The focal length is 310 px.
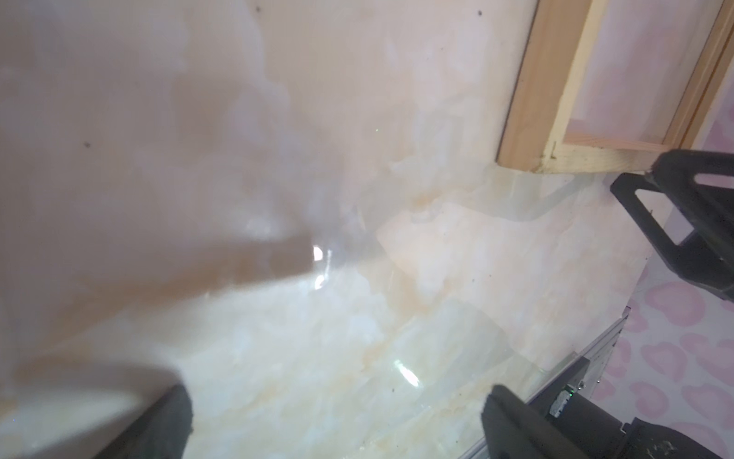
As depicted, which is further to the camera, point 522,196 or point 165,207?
point 522,196

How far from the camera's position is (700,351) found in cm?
58.5

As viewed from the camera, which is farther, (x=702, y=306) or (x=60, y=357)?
(x=702, y=306)

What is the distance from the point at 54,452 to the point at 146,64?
0.313 ft

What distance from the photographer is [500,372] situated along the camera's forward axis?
28.1 centimetres

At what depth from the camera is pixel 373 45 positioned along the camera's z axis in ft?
0.314

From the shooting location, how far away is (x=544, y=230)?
0.765ft

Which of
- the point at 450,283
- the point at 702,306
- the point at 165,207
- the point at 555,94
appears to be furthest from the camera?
the point at 702,306

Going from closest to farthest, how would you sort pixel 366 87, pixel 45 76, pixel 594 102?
pixel 45 76
pixel 366 87
pixel 594 102

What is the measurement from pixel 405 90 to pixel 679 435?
0.468 m

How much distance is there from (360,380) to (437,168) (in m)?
0.099

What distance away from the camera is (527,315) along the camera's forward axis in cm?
27.5

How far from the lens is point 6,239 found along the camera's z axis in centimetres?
5.5

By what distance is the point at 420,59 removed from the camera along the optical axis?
4.32 inches

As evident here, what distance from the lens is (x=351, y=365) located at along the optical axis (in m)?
0.143

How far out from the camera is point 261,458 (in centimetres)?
12.5

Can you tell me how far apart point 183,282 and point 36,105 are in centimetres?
4.7

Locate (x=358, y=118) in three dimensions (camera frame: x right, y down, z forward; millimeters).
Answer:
(-3, -34, 101)

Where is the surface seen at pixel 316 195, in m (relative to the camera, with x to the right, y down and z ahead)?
(-0.017, -0.010, 0.100)

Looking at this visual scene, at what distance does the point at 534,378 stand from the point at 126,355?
0.393m

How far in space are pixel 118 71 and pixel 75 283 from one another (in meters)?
0.046

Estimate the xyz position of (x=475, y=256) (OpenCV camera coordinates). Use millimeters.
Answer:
(60, 14, 182)

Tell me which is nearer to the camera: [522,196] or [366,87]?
[366,87]
